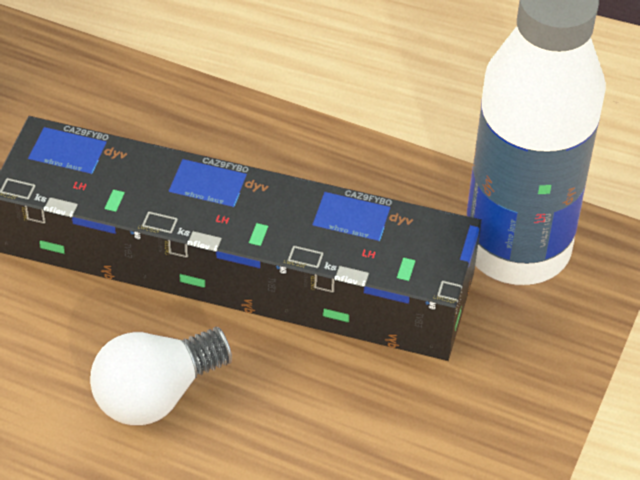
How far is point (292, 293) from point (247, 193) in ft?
0.156

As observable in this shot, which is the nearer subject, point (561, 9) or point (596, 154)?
point (561, 9)

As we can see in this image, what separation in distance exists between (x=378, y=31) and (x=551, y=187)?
17.9 cm

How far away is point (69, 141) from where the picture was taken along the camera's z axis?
2.644ft

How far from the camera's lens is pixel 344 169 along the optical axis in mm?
852

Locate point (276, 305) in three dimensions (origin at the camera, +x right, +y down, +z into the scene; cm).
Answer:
(-1.8, 2.8, 78.9)

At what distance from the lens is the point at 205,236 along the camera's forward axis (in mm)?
775

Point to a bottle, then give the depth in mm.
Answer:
[536,141], 740 mm

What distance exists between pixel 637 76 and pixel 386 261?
0.196m

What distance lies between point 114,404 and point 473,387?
151 millimetres

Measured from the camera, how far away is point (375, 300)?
0.767 meters

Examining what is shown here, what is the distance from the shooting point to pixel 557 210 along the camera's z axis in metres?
0.776

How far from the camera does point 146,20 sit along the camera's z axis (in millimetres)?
909

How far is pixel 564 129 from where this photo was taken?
73.5 cm

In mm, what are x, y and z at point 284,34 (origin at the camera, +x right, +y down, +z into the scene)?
(-17, -100, 905)

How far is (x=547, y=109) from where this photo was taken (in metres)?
0.728

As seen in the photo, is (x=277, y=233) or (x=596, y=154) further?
(x=596, y=154)

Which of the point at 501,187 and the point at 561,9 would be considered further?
the point at 501,187
